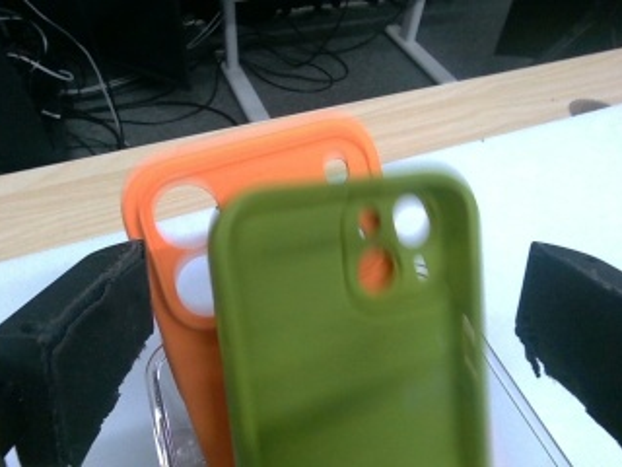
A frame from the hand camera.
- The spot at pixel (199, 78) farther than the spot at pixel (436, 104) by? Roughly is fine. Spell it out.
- One hundred thirteen centimetres
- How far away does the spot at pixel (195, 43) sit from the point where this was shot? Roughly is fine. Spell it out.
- One hundred fifty-eight centimetres
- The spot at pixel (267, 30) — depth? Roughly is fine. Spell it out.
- One hundred seventy-six centimetres
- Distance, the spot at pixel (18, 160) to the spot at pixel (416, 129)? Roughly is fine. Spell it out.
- One hundred ten centimetres
